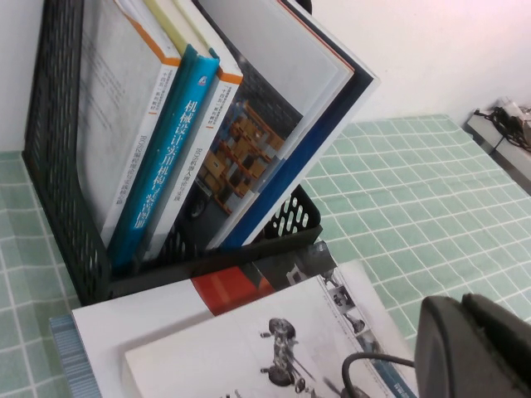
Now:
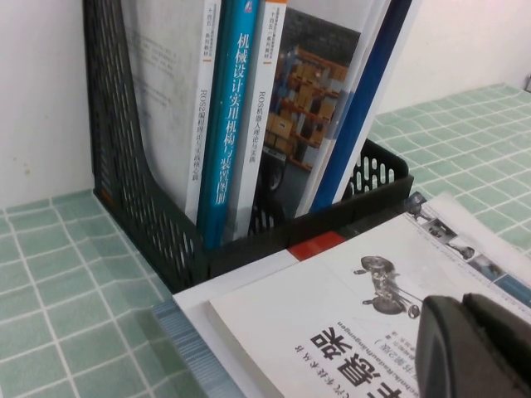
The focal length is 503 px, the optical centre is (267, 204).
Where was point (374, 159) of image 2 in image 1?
[295, 198]
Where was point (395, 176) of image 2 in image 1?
[308, 221]
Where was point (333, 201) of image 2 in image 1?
[244, 244]
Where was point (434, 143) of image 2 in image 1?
[362, 171]
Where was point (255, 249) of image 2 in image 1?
[160, 278]
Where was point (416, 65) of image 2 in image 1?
hidden
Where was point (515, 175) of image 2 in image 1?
[420, 222]
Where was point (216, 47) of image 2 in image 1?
[165, 104]
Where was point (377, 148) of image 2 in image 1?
[300, 190]
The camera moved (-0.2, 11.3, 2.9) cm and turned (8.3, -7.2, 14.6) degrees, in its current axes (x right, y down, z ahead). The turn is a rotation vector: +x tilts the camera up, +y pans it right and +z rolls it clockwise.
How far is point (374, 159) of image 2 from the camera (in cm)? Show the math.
Same point in image 1: (295, 198)
Lens distortion: small
Without the rotation = (295, 198) rotated by (-8.3, 7.2, -14.6) degrees = (366, 256)
Disparity in y = 256 - 159 = 97 px
Pixels from centre = 256 - 204 = 52 px
Depth = (focal length * move down - pixels from centre * move ahead) / disparity = (503 * 11.3 - 52 * 2.9) / 97 = (5683.9 - 150.8) / 97 = 5533.1 / 97 = 57.0 cm
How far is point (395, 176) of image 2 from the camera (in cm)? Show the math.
Same point in image 1: (308, 221)
Lens distortion: small
Without the rotation = (308, 221) rotated by (-8.3, 7.2, -14.6) degrees = (386, 276)
Disparity in y = 276 - 176 = 100 px
Pixels from centre = 276 - 204 = 72 px
Depth = (focal length * move down - pixels from centre * move ahead) / disparity = (503 * 11.3 - 72 * 2.9) / 100 = (5683.9 - 208.8) / 100 = 5475.1 / 100 = 54.8 cm
